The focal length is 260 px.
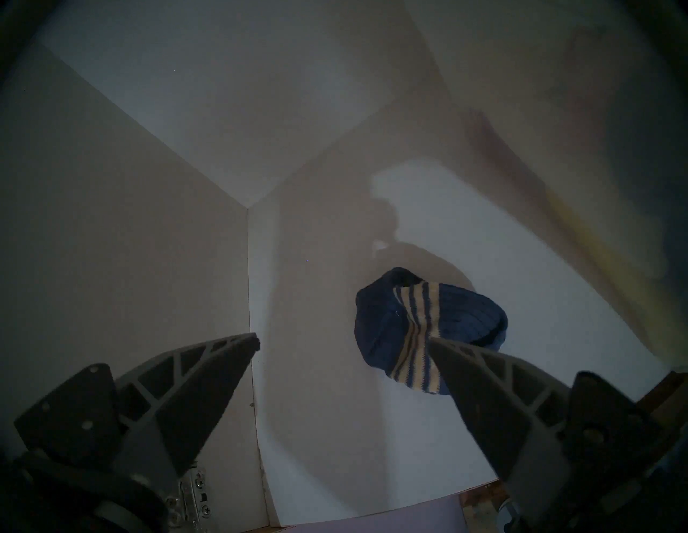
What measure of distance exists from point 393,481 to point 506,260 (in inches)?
8.60

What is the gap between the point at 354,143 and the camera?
0.443 metres

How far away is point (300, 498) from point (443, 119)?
19.65 inches

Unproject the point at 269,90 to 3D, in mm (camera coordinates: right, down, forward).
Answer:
(-115, -276, 384)

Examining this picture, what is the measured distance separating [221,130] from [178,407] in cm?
46.2

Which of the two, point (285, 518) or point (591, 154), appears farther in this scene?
point (285, 518)

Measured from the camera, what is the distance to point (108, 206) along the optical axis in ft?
0.872

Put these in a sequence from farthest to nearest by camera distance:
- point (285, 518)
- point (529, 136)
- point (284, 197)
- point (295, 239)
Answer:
point (284, 197) > point (295, 239) > point (285, 518) > point (529, 136)

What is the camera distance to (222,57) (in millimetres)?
330

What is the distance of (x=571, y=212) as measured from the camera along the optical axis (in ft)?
0.616

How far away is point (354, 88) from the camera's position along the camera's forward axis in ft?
1.357

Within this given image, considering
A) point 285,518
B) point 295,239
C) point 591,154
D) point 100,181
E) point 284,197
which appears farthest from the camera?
point 284,197

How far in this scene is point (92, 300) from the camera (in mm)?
211

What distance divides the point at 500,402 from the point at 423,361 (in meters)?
0.129

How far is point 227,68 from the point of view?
0.343m

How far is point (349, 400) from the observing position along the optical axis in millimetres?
254

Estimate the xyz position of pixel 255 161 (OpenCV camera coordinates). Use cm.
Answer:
(-15.9, -19.2, 46.7)

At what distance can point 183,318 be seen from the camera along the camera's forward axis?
11.79 inches

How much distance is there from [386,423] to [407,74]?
0.512 metres

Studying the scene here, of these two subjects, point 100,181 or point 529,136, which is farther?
point 100,181

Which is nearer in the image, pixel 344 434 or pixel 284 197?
pixel 344 434

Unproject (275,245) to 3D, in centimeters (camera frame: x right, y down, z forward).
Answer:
(-11.1, -3.3, 43.7)

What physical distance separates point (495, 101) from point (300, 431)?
0.393 meters
